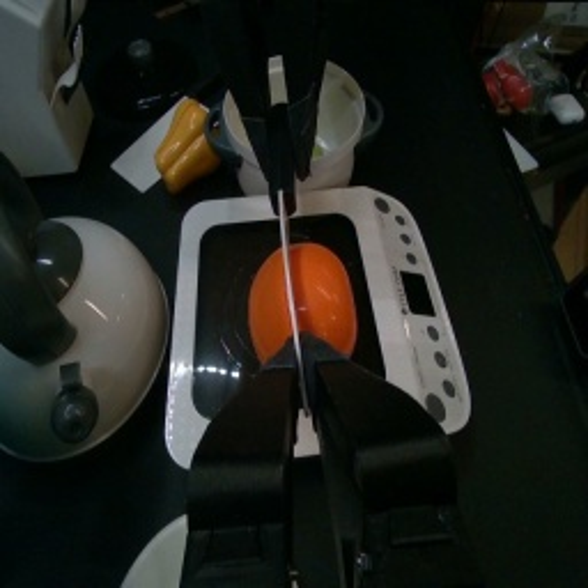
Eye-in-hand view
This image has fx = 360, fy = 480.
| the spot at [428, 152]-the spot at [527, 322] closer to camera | the spot at [527, 322] |
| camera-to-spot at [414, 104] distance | 0.438 meters |
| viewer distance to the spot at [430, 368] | 0.236 meters |
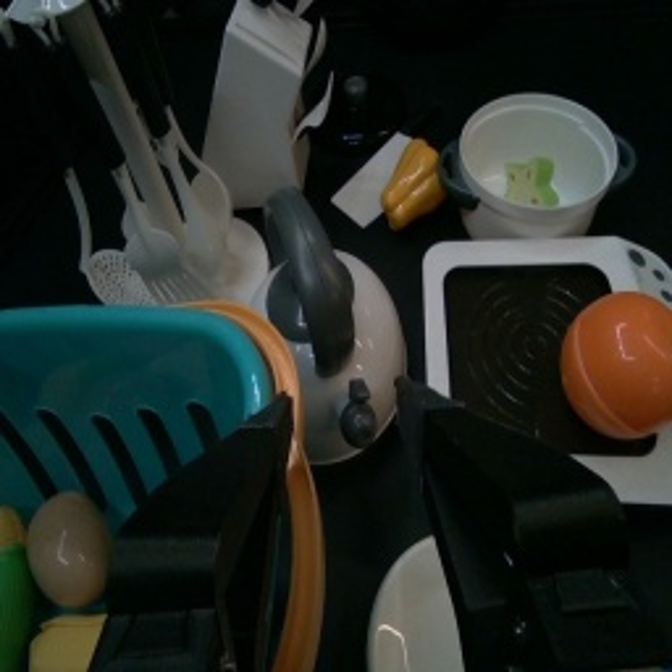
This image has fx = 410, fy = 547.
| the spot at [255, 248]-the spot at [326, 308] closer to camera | the spot at [326, 308] |
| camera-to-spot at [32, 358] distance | 0.212 meters |
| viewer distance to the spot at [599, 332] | 0.231 meters |
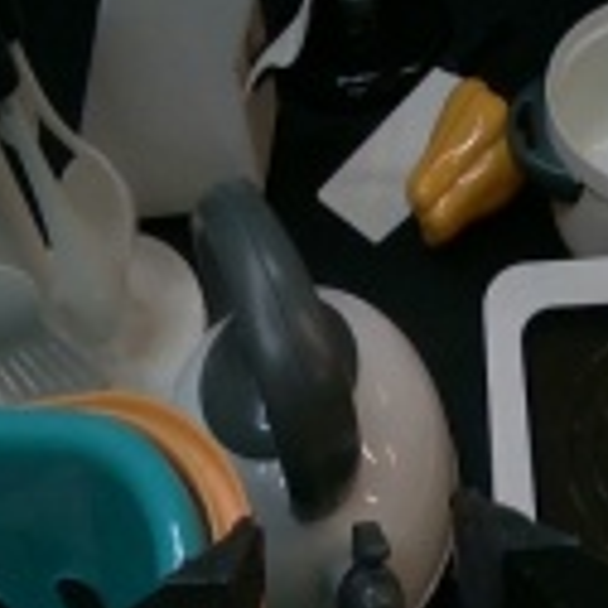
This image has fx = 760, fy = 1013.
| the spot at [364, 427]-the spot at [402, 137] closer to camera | the spot at [364, 427] |
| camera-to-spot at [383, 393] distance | 0.281 meters |
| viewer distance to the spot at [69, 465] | 0.196 meters |
